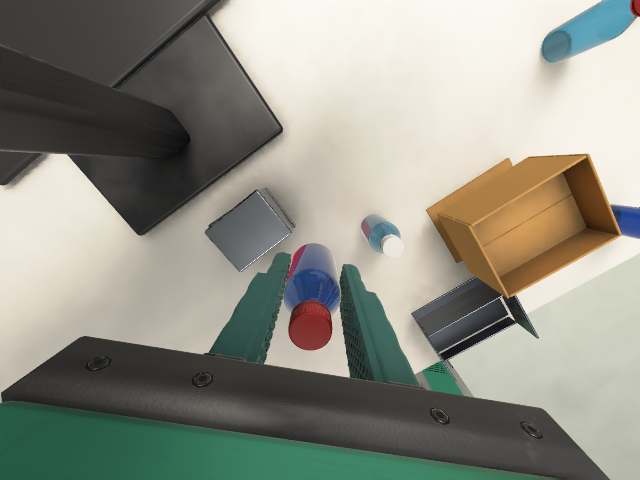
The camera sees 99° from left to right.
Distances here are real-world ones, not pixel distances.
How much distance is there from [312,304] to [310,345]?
0.071 feet

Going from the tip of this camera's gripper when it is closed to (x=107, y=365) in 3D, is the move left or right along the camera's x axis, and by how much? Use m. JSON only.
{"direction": "left", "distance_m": 0.045}

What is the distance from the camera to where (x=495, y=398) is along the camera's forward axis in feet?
4.565

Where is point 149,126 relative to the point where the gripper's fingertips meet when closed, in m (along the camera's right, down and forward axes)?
(-0.164, -0.137, 0.062)

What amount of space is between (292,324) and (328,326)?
1.9 cm

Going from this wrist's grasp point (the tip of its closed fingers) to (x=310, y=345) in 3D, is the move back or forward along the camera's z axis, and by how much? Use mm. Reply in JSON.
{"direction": "back", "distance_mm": 59}

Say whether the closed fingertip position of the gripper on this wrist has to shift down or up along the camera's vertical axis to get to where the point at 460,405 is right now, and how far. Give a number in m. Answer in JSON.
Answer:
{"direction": "down", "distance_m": 0.019}

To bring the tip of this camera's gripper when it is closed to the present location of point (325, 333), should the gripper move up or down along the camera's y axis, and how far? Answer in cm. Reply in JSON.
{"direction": "down", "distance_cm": 2.5}

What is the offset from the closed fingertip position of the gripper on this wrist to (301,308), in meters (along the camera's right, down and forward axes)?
(-0.006, 0.012, -0.057)

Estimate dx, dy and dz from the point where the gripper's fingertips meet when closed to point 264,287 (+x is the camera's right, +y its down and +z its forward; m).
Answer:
(-0.024, -0.001, -0.067)

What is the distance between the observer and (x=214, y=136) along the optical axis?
1.167 ft

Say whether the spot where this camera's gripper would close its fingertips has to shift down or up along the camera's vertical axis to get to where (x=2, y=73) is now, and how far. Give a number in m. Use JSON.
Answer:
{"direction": "up", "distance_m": 0.116}

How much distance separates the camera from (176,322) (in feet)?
1.453

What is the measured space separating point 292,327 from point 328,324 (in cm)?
1.9

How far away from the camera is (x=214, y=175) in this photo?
0.369 meters

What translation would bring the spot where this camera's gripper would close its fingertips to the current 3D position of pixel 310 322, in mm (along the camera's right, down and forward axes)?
(-1, 18, -63)

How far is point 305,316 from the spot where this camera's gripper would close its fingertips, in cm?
6.5

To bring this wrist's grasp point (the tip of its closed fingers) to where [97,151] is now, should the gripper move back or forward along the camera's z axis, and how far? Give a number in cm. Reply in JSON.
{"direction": "forward", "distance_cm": 3.1}

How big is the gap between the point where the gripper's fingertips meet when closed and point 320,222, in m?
0.201

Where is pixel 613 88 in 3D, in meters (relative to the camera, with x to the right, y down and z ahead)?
(0.384, -0.198, 0.356)
